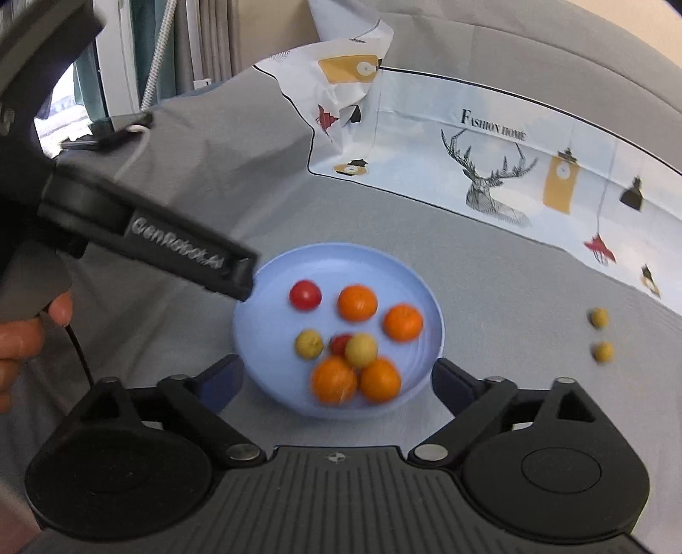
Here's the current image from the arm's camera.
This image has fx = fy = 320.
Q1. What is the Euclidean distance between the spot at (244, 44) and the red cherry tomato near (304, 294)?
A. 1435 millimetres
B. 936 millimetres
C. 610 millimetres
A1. B

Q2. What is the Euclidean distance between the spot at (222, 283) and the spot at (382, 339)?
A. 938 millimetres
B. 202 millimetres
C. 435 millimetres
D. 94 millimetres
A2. B

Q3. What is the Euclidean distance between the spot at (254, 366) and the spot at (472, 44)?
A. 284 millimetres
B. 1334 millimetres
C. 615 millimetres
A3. C

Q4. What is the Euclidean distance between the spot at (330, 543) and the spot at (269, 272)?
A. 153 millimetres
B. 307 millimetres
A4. B

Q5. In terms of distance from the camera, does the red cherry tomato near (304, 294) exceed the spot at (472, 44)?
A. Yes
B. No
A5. B

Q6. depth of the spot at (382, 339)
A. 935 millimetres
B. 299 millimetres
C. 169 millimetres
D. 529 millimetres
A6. B

